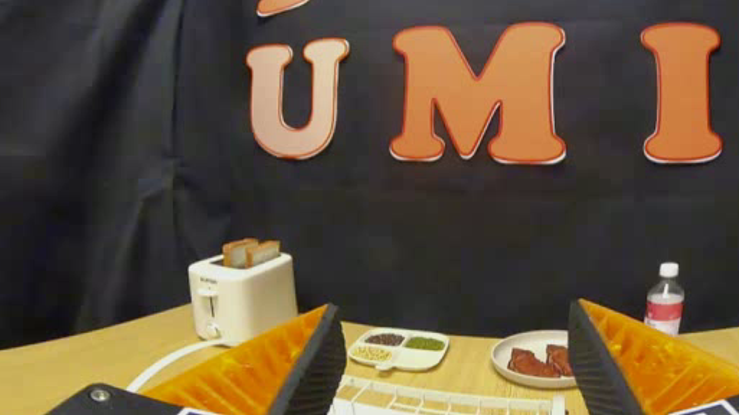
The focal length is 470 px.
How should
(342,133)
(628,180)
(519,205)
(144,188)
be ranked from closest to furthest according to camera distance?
(628,180)
(519,205)
(342,133)
(144,188)

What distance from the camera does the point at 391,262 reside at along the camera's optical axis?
0.921 metres

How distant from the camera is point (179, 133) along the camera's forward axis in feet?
3.789

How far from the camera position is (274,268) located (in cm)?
78.8

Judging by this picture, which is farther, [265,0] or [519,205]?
[265,0]

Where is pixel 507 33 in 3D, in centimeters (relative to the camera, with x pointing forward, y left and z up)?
(79.2, -25.3, 36.7)

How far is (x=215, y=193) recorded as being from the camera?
1111mm

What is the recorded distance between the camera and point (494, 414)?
0.526m

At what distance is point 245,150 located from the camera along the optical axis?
106.5 cm

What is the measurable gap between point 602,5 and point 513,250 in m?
0.549

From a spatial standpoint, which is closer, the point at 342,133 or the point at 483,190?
the point at 483,190

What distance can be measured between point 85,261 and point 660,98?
125.6 cm

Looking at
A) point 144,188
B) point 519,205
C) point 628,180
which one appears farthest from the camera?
point 144,188

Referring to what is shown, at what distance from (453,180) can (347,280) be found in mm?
321

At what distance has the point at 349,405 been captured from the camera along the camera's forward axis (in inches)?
21.76

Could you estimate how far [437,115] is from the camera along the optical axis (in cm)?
86.4

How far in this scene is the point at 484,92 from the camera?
81.9 cm

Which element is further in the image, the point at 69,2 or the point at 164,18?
the point at 164,18

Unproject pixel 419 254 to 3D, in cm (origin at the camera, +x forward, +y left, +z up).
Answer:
(89.5, -9.3, -10.4)

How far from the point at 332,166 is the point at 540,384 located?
24.37 inches

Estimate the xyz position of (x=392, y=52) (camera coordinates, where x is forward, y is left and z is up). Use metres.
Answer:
(0.897, -0.041, 0.353)

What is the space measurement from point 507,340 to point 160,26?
1186 mm

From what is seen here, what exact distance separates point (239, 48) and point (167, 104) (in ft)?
0.866
